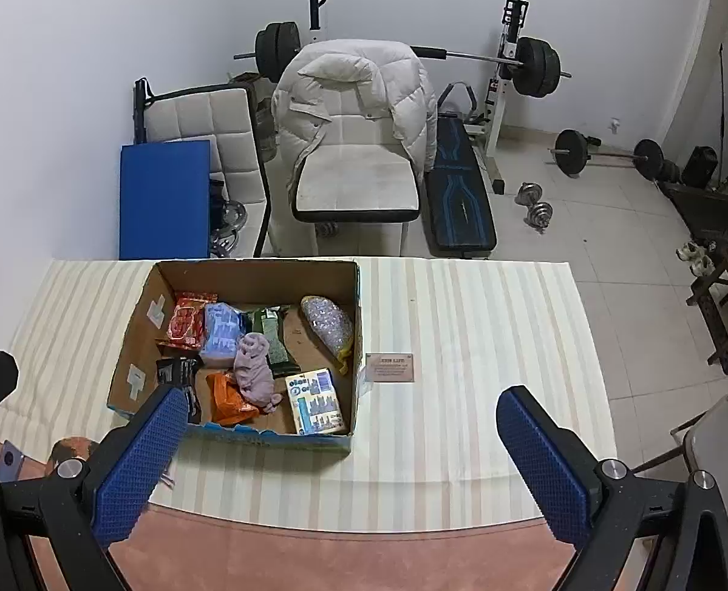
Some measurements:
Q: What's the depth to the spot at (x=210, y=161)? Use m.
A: 1.068 meters
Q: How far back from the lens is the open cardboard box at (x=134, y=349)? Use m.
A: 0.473 meters
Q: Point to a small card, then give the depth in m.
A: (x=390, y=367), 0.560 meters
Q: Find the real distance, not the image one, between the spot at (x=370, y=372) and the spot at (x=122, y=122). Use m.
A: 1.014 meters
